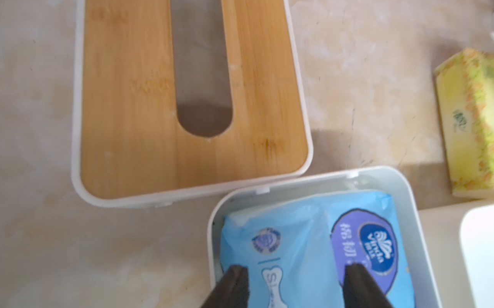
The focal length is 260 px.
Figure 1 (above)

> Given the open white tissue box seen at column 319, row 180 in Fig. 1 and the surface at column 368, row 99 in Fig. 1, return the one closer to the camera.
The open white tissue box seen at column 319, row 180 in Fig. 1.
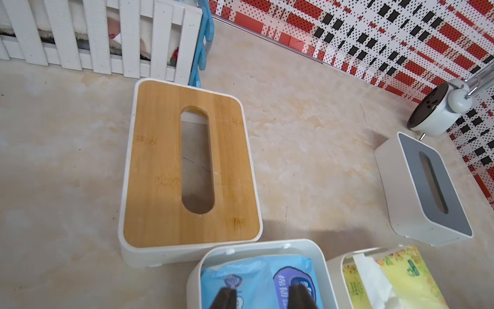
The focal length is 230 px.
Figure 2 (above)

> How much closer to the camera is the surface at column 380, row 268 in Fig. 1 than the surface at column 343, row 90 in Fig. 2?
40.9 cm.
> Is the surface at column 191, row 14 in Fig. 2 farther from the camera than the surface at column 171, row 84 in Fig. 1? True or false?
True.
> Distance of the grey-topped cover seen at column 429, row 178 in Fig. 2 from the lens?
Approx. 40.0 cm.
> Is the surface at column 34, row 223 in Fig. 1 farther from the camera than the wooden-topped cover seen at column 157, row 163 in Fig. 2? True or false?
False.
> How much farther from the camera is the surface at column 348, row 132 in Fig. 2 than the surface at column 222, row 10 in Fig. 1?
30.5 cm.
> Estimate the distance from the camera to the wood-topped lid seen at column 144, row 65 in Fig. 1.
Approx. 15.1 cm.
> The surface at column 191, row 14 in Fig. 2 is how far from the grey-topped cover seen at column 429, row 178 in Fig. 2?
Approx. 44.9 cm.
